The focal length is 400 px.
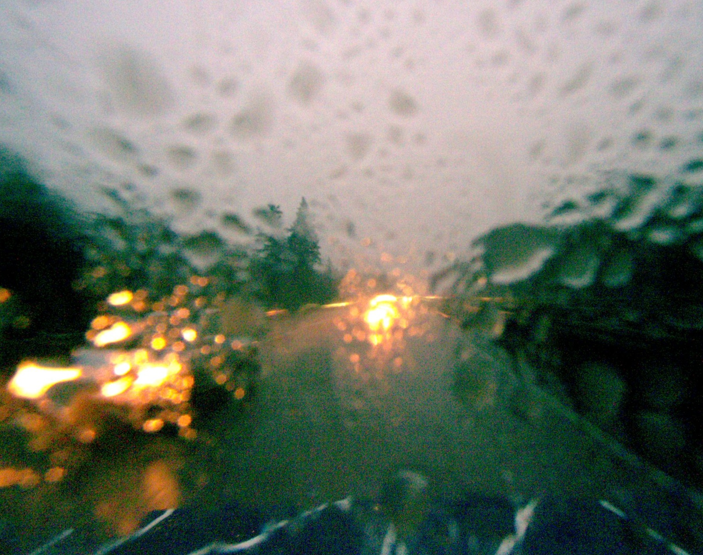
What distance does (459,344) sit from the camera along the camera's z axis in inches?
498

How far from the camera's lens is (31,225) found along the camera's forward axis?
35329 mm

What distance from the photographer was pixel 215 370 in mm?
6275

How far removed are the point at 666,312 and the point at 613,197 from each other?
189ft

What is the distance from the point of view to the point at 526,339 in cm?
1139

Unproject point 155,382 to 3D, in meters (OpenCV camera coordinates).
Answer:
(-2.44, 1.34, 5.33)

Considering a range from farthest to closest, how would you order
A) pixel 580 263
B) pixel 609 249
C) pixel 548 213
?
pixel 548 213 → pixel 580 263 → pixel 609 249

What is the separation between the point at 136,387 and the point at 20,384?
6.63 m

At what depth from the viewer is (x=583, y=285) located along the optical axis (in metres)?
64.9

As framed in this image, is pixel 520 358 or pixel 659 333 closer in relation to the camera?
pixel 659 333

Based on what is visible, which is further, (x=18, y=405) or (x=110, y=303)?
(x=110, y=303)

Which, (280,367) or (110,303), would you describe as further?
(110,303)

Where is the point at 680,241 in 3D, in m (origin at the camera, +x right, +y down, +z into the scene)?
(37.22, -4.15, 41.05)

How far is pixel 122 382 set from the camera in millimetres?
5136

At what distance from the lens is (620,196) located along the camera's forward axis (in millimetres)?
51814

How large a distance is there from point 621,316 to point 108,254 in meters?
51.5

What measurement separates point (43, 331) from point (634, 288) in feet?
208

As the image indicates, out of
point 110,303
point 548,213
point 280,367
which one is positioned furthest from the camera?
point 548,213

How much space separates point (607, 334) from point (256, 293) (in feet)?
250

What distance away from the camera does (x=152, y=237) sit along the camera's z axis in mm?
66946

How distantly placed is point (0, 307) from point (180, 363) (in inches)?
945

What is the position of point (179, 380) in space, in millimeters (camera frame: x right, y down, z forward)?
(-2198, 1349, 5423)

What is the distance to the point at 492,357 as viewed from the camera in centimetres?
996
